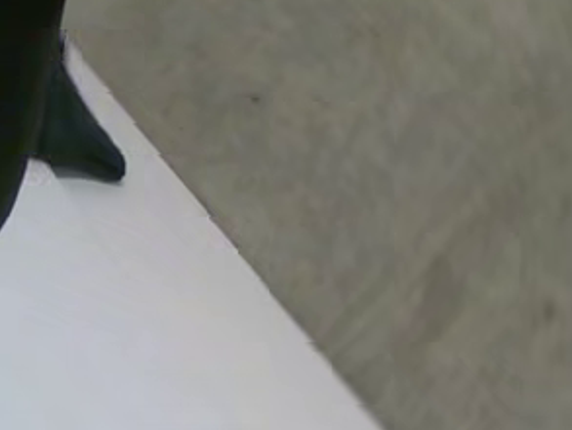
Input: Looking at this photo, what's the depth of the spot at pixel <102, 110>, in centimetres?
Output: about 71.5cm
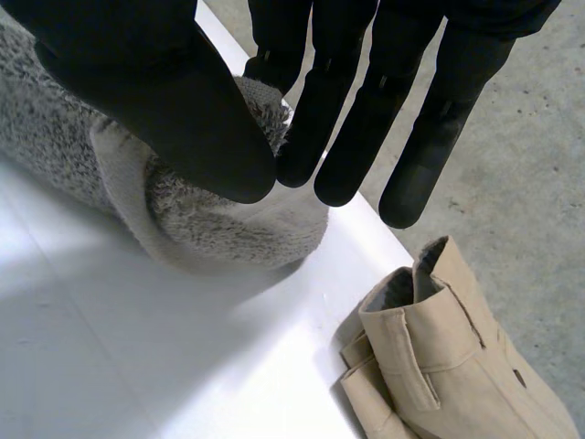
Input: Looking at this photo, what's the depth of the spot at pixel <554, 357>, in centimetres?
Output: about 55.9cm
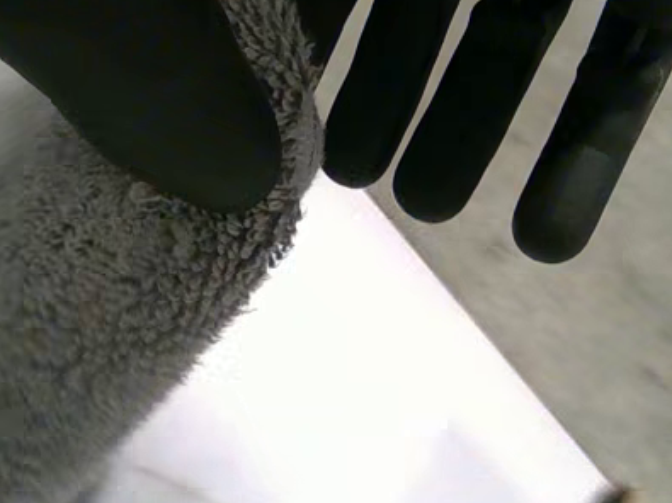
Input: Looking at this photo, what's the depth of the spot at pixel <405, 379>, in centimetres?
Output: about 52.3cm
